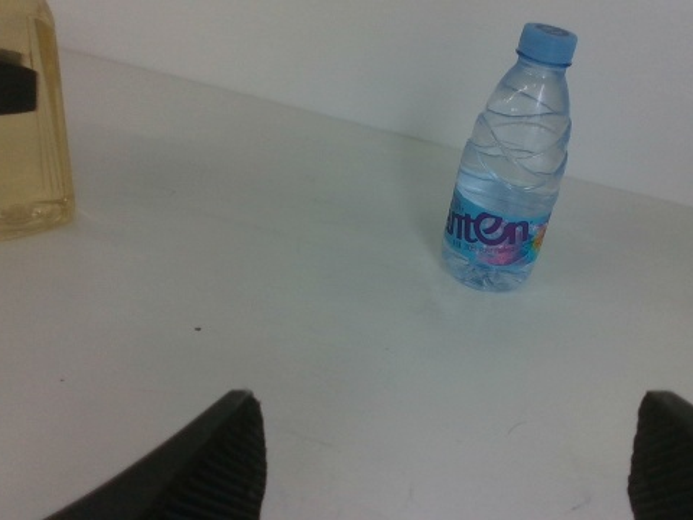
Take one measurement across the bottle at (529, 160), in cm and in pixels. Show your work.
Real size: about 6.1 cm
Endpoints: (466, 144), (564, 170)
Size in the image = sqrt((564 - 466)^2 + (170 - 144)^2) = 101 px
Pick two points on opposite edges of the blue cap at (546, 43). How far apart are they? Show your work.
Real size: about 2.9 cm
Endpoints: (522, 37), (573, 51)
Size in the image = sqrt((573 - 522)^2 + (51 - 37)^2) = 53 px
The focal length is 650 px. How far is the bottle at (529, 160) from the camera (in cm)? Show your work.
Distance = focal length * real size / size in the image = 650 * 6.1 / 101 = 39.3 cm
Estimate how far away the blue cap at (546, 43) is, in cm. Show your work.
Distance = focal length * real size / size in the image = 650 * 2.9 / 53 = 35.6 cm
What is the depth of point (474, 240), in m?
0.412
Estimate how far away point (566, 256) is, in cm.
49.4
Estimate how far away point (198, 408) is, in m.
0.307
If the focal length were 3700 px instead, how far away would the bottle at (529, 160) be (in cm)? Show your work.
Distance = focal length * real size / size in the image = 3700 * 6.1 / 101 = 223.5 cm
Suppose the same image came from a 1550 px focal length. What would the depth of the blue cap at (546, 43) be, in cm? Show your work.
Distance = focal length * real size / size in the image = 1550 * 2.9 / 53 = 84.8 cm
